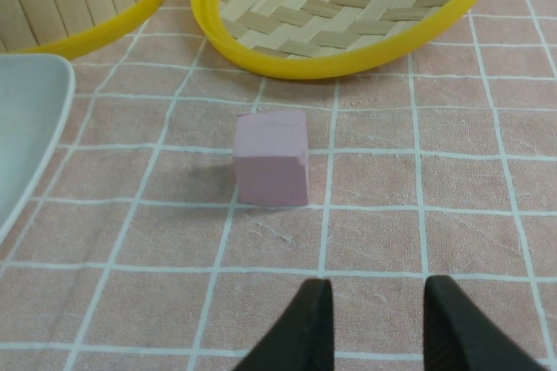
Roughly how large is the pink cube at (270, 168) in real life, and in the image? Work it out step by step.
Actual size ~ 4.7 cm
Edges: (270, 112), (271, 205)
Apparent size = sqrt((271 - 270)**2 + (205 - 112)**2) = 93 px
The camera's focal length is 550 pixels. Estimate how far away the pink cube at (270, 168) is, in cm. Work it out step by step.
Depth = focal length * actual size / apparent size = 550 * 4.7 / 93 = 27.8 cm
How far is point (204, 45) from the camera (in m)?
0.391
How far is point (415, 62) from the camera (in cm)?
37.7
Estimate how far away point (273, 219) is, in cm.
27.7
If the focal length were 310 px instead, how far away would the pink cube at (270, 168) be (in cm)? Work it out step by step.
Depth = focal length * actual size / apparent size = 310 * 4.7 / 93 = 15.7 cm
